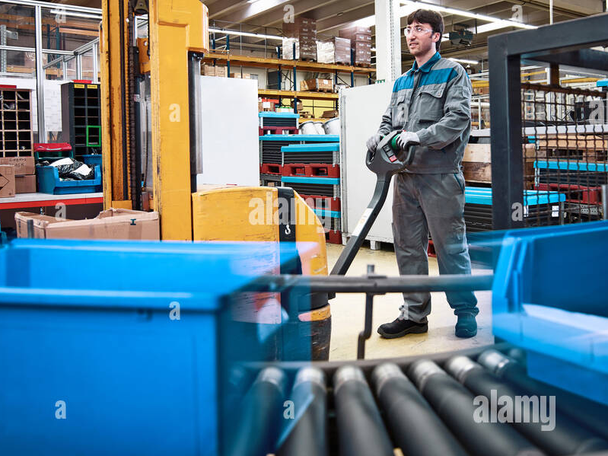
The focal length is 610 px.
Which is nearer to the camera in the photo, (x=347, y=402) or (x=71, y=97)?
(x=347, y=402)

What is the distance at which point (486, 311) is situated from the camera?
12.7 feet

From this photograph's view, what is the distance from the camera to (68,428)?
90cm

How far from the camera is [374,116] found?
7039mm

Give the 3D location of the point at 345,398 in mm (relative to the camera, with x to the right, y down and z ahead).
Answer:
(92, 384, 1370)

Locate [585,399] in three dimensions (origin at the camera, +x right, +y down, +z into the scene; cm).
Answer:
(57, 35, 124)

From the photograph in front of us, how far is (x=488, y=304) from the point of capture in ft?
11.8

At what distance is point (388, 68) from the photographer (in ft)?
30.7

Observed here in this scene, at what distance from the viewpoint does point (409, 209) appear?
3.90 m

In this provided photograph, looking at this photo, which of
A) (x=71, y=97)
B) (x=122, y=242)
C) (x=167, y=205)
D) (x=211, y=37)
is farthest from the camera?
(x=211, y=37)

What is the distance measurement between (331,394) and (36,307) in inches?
32.2

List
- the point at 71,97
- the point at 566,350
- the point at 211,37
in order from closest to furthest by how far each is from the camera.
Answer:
1. the point at 566,350
2. the point at 71,97
3. the point at 211,37

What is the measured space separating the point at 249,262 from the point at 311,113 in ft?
40.0

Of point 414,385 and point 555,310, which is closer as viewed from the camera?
point 555,310

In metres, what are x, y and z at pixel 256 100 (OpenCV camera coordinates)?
(-0.52, -1.38, 6.69)

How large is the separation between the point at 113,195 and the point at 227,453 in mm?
3768

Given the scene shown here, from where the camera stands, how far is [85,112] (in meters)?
6.34

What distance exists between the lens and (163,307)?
0.84 m

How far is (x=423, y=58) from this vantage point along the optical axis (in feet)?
12.7

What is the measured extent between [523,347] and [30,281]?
102cm

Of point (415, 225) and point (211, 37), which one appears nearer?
point (415, 225)

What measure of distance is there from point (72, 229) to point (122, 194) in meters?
1.31

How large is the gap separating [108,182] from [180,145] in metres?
0.94
